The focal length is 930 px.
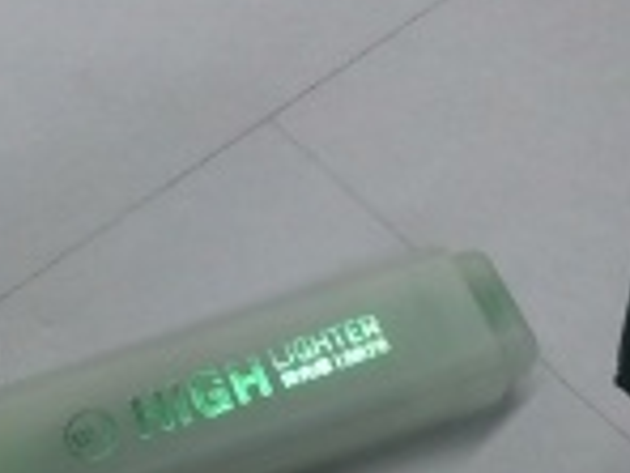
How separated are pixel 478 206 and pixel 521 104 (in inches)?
1.00

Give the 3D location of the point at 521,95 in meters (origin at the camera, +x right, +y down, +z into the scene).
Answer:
(0.037, -0.025, 0.176)

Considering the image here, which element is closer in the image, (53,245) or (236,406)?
(236,406)

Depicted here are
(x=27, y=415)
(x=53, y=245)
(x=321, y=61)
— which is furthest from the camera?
(x=321, y=61)

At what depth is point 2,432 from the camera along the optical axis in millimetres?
118

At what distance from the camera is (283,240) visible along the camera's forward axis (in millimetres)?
154

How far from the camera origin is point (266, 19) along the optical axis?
7.18 inches

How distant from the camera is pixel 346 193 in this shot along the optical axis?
161mm

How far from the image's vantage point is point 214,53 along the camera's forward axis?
0.18 m

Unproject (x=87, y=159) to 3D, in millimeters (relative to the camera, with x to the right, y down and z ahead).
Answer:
(-40, -13, 161)

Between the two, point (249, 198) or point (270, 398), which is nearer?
point (270, 398)

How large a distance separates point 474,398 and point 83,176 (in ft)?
0.25

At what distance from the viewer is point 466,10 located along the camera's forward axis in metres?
0.19

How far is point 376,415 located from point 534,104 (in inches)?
2.94

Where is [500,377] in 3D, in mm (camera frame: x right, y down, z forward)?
(26, 20, 132)

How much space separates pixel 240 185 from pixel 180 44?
3.5cm

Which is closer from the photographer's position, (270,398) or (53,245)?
(270,398)

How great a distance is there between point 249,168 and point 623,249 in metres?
0.06

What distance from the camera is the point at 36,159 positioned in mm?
160

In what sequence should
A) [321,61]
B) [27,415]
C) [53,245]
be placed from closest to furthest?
[27,415], [53,245], [321,61]

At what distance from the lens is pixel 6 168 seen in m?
0.16

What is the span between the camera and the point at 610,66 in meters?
0.18

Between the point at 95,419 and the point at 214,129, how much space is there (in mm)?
64
